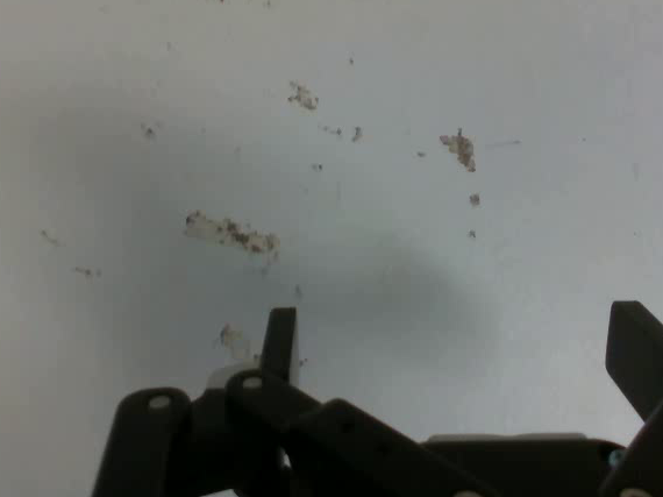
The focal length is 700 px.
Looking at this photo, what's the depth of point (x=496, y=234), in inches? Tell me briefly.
The camera is 11.9 inches from point (x=496, y=234).
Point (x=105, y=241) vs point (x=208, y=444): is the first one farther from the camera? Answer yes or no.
yes
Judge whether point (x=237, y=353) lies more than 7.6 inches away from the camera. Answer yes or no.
yes
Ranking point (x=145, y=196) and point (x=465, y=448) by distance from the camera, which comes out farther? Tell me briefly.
Point (x=145, y=196), by depth.
